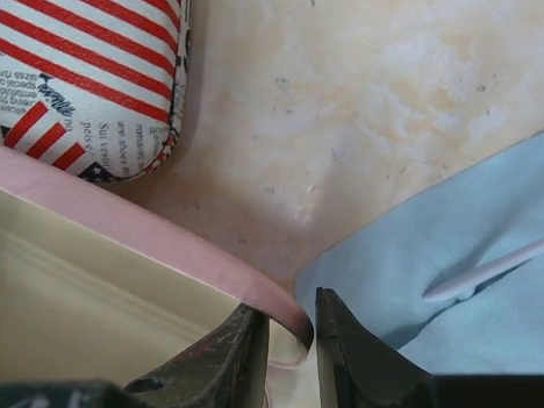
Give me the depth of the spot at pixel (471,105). 152 mm
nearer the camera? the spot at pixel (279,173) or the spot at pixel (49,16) the spot at pixel (49,16)
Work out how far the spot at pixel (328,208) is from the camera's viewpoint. 165 mm
